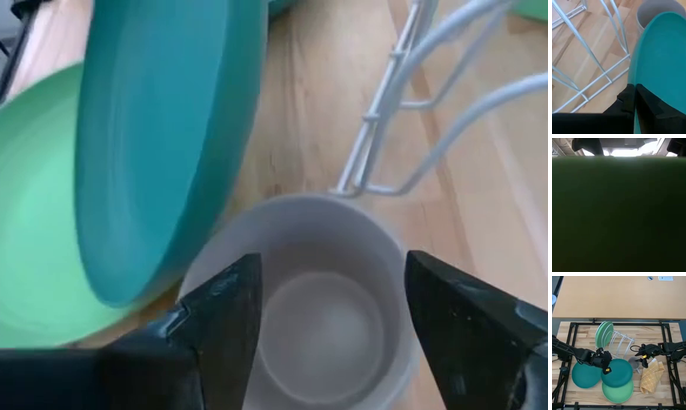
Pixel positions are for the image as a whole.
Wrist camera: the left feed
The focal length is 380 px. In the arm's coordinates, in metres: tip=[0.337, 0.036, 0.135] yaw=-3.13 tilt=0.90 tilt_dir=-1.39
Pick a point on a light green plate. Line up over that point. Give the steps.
Light green plate: at (3, 235)
Spot straight below the gripper: (361, 356)
Gap right in the picture ≈ -0.285 m
Gap up in the picture ≈ 0.098 m
Picture right, in the arm's axes = (cos(yaw), sin(yaw)) = (cos(-3.13), sin(-3.13)) = (-1.000, -0.012)
Picture up, in the arm's axes = (-sin(yaw), cos(yaw)) = (0.012, -1.000)
Move = gap right × picture right + gap up × picture up = -0.285 × (-1.000, -0.012) + 0.098 × (0.012, -1.000) = (0.286, -0.095) m
Target = tip + move = (0.337, 0.036) + (0.286, -0.095) = (0.623, -0.059) m
Distance to move = √(0.286² + (-0.095)²) = 0.301 m
Already lined up (within 0.02 m)? 0.301 ≥ 0.02, so no
